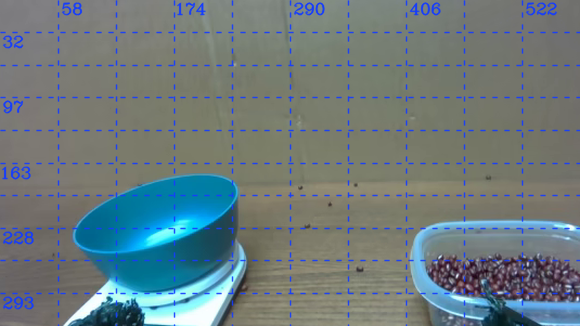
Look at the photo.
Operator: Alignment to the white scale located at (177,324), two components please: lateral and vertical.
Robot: 13.0 cm to the left; 17.7 cm down
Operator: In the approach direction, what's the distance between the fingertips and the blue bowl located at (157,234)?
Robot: 30.3 cm
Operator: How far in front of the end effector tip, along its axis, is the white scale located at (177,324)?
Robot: 17.5 cm
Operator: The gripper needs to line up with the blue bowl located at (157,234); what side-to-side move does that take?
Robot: 19.8 cm to the left
